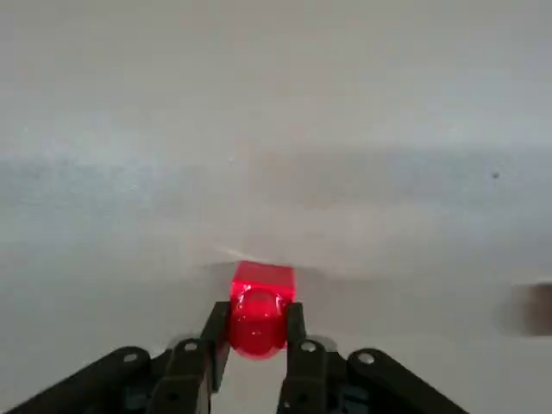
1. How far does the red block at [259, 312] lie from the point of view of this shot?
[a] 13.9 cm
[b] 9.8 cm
[a]
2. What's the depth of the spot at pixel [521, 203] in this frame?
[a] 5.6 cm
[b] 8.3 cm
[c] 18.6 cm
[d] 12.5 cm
[c]
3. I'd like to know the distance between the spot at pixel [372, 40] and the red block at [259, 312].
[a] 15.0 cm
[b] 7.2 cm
[a]
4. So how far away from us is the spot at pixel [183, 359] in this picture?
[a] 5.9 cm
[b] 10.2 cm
[b]
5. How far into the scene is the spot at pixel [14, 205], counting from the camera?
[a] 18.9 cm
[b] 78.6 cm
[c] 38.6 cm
[a]
